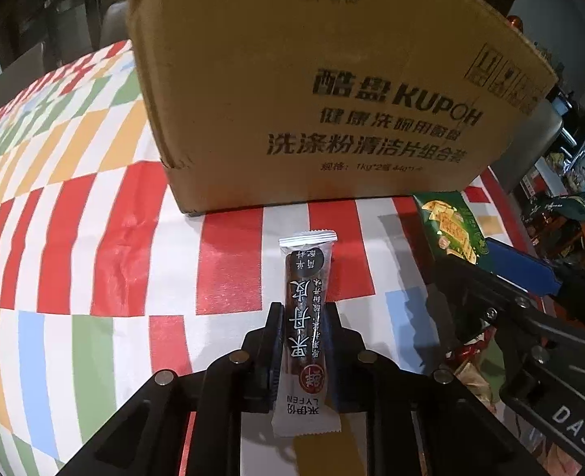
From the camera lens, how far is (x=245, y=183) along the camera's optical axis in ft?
0.43

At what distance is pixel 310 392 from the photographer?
9.8 centimetres

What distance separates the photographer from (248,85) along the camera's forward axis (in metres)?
0.08

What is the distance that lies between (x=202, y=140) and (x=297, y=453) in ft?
0.52

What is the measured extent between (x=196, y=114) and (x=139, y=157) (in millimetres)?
120

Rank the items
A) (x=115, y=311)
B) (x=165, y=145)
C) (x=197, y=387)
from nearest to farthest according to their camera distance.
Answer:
(x=197, y=387) < (x=165, y=145) < (x=115, y=311)

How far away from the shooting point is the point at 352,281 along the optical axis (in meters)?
0.14

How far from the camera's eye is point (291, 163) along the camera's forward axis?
0.405ft

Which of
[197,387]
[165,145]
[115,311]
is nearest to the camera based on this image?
[197,387]

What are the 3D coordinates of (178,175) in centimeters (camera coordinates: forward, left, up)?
(11.2, 5.6, 3.1)

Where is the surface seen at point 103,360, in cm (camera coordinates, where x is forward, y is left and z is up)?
(10.0, 11.0, -6.9)

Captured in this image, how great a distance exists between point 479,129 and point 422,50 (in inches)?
3.03

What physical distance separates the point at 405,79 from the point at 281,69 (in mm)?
52

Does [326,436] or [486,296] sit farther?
[326,436]

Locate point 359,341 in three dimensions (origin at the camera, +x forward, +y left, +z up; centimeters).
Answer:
(9.0, -2.6, -4.1)

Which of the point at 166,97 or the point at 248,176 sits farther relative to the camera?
the point at 248,176

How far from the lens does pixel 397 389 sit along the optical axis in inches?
2.35

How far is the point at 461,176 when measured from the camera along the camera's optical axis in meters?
0.16

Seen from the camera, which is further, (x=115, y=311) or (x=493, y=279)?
(x=115, y=311)

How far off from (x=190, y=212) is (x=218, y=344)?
80 mm

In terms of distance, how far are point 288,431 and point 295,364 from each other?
0.120ft

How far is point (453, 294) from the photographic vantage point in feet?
0.30

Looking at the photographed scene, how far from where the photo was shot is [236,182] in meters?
0.13
